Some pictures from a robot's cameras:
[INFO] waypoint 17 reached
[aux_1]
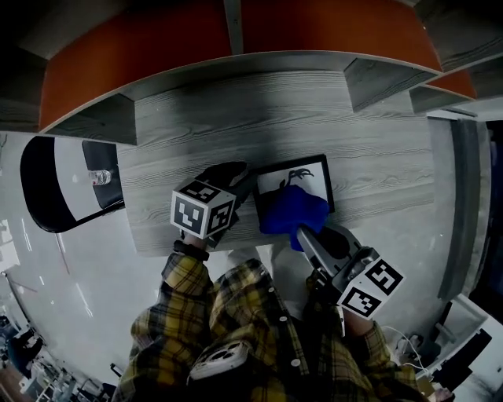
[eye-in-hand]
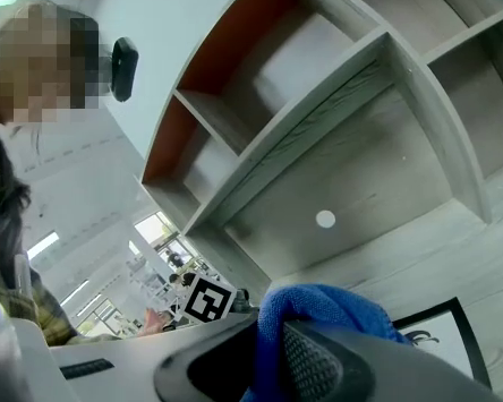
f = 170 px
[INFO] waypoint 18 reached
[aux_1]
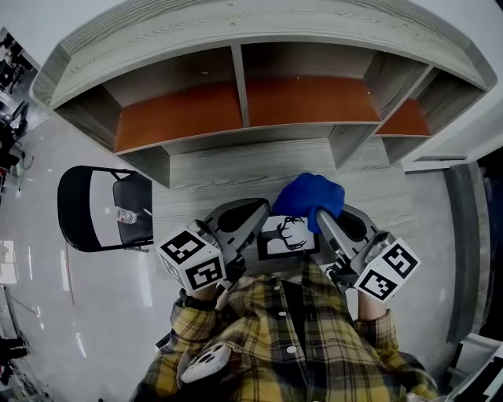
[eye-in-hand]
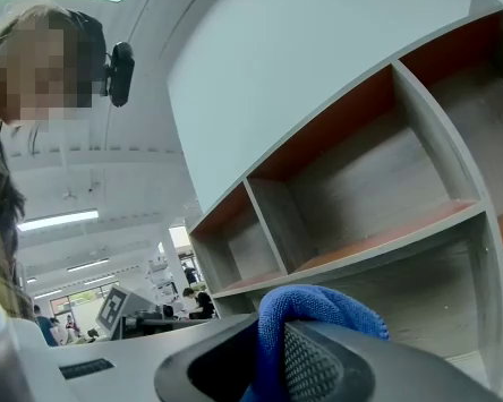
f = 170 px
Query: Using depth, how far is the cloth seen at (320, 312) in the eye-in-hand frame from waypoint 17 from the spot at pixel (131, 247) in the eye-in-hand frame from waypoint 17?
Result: That's roughly 459.3 centimetres.
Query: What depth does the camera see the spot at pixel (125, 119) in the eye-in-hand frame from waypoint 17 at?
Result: The depth is 65.0 centimetres.
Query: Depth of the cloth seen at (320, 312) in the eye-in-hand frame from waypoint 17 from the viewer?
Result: The camera is 8.0 centimetres from the cloth seen at (320, 312) in the eye-in-hand frame from waypoint 17.
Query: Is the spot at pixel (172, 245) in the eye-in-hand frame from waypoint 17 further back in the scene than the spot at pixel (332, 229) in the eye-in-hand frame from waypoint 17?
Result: Yes
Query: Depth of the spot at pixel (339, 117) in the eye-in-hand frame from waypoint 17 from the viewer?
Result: That's 30.5 centimetres.
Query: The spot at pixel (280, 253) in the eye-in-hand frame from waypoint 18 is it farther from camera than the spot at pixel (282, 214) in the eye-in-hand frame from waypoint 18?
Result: No
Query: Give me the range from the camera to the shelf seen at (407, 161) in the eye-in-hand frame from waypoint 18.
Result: Maybe 24.2 centimetres.
